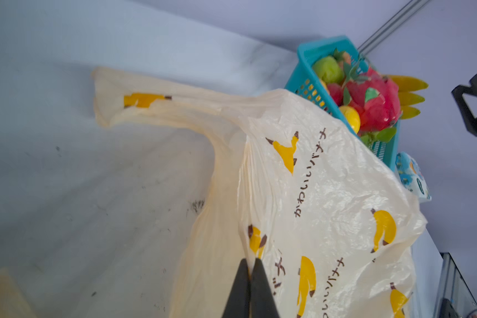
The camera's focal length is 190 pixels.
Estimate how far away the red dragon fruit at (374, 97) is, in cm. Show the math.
Real size ≈ 10.3 cm
Edge pixels: (365, 73), (386, 127)
Size in the image = sqrt((386 - 365)^2 + (127 - 73)^2) = 58 px
Distance from the camera = focal length * real size / size in the image = 190 * 10.3 / 58 = 33.7 cm
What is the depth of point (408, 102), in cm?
45.9
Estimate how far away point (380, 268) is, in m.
0.204
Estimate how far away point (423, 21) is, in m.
0.579
